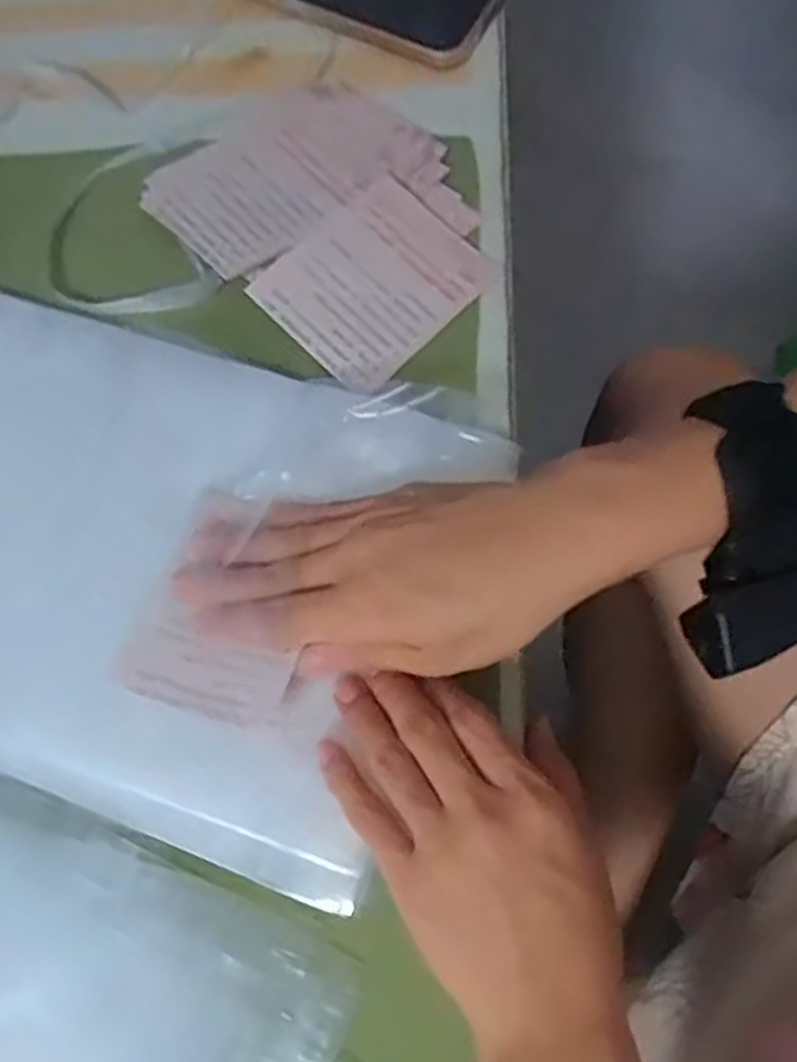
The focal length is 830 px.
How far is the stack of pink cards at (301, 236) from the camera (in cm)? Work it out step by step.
Edge pixels: (234, 125), (454, 320)
True span ≈ 14.7 cm
Apparent span = √((454 - 234)² + (320 - 125)²) = 294 px
Distance from the camera = focal length · true span / apparent span = 830 · 14.7 / 294 = 41.5 cm
